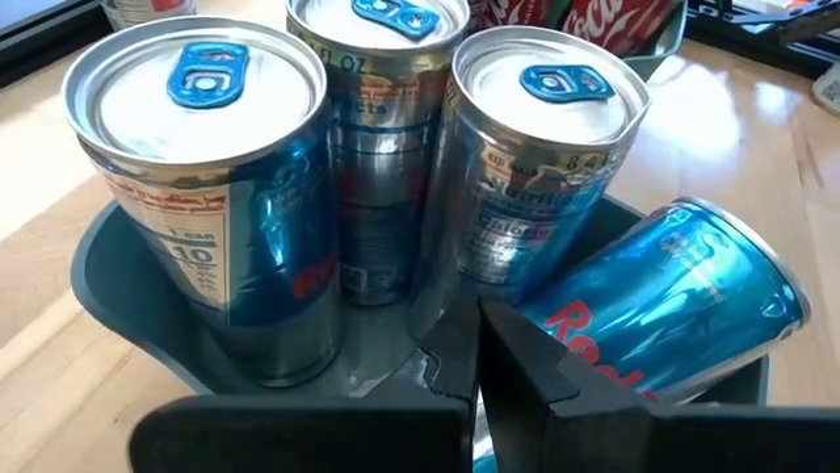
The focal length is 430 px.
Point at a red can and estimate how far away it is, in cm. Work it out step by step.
Location: (617, 24)
Endpoints: (562, 28), (659, 28)
Size in the image = 659 - 562 = 97 px
Actual size ~ 6.0 cm
Depth = focal length * actual size / size in the image = 430 * 6.0 / 97 = 26.6 cm
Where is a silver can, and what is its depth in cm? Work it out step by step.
Location: (546, 97)
Endpoints: (439, 149), (609, 181)
Size in the image = sqrt((609 - 439)**2 + (181 - 149)**2) = 173 px
Actual size ~ 4.6 cm
Depth = focal length * actual size / size in the image = 430 * 4.6 / 173 = 11.4 cm
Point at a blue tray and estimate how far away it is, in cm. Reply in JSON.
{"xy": [126, 293], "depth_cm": 13.8}
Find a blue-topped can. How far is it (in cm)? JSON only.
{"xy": [677, 306], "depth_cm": 12.3}
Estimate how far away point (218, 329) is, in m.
0.142
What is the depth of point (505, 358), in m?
0.074
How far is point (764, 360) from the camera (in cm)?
13.5
